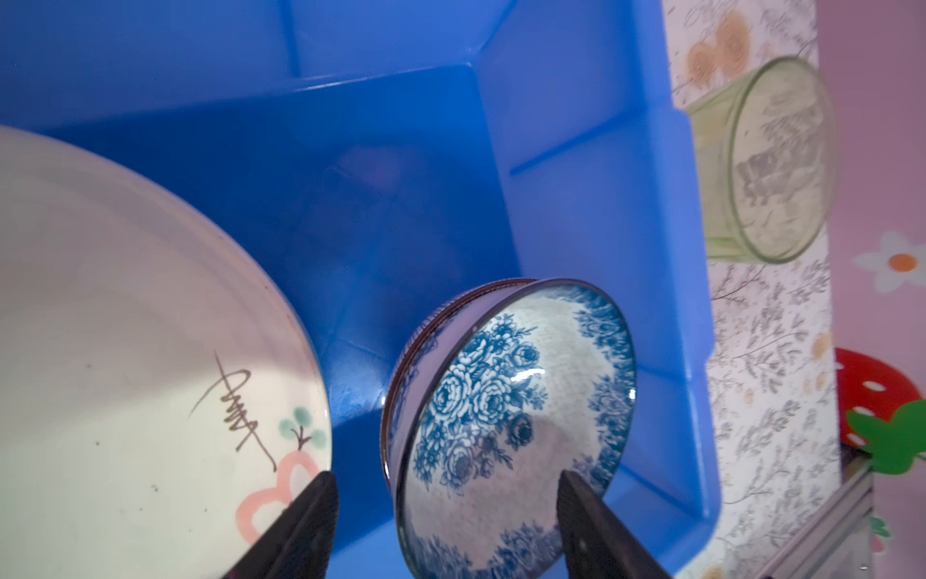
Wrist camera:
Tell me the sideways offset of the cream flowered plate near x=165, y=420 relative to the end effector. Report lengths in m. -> left 0.107
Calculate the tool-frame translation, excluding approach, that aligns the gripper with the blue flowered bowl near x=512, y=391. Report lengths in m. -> right 0.035 / down 0.028
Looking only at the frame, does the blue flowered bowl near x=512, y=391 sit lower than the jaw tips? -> no
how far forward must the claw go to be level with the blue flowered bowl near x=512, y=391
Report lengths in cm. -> 7.2
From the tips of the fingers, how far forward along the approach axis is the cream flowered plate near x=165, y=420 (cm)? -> 3.1
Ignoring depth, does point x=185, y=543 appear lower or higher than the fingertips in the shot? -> lower
